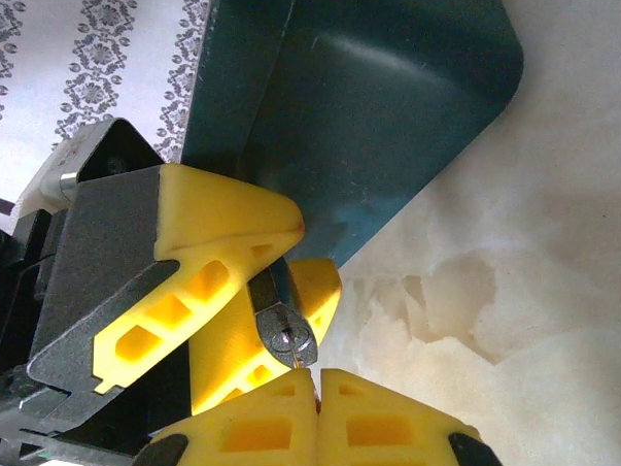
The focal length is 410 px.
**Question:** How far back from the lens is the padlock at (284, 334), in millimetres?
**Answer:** Approx. 105 millimetres.

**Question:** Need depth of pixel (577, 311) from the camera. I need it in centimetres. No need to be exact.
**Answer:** Approx. 8 centimetres.

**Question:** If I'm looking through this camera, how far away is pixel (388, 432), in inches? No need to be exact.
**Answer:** Approx. 3 inches.

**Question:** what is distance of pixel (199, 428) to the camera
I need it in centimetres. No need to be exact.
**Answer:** Approx. 7 centimetres.

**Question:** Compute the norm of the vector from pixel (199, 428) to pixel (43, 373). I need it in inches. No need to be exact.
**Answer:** Approx. 2 inches.

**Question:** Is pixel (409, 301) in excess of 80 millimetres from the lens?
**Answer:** Yes.

